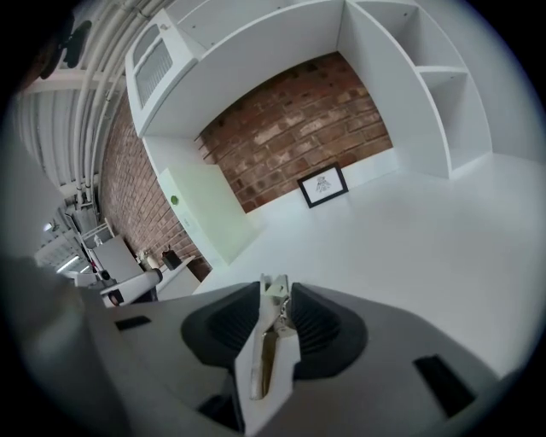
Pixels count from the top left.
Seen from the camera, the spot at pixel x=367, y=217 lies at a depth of 0.237 m.
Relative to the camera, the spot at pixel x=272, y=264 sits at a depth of 0.264 m.
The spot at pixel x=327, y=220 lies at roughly 0.315 m from the camera.
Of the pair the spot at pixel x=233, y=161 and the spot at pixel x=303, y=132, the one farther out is the spot at pixel x=233, y=161.
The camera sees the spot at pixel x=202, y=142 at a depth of 0.533 m.
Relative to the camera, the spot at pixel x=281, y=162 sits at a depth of 0.508 m.
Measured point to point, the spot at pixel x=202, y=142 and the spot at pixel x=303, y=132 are 0.484 m apart.
